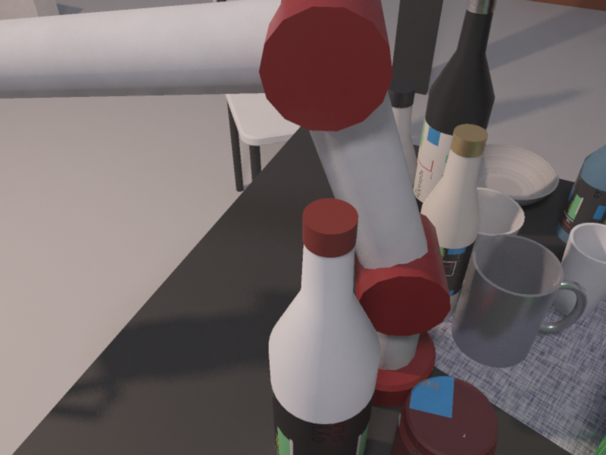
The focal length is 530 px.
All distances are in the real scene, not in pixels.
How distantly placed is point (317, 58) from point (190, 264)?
0.43 m

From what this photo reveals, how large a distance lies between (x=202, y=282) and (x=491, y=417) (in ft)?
1.25

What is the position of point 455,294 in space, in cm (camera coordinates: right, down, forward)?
(16.9, 7.4, 58.8)

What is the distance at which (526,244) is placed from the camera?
54.9 cm

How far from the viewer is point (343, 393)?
1.097 ft

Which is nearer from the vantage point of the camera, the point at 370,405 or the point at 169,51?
the point at 169,51

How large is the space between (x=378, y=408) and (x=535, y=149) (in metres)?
1.88

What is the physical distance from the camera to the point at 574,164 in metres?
2.05

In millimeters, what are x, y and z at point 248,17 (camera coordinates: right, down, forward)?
(-34, -129, 325)

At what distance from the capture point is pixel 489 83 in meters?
0.60

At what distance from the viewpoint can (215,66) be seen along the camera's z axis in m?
0.34

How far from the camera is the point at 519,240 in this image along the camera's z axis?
0.55 metres

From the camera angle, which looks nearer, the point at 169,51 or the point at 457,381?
the point at 169,51

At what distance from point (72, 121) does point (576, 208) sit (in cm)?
213.9

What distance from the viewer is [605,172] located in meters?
0.63

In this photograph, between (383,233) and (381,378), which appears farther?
(381,378)

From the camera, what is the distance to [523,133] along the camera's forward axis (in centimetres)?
222.0
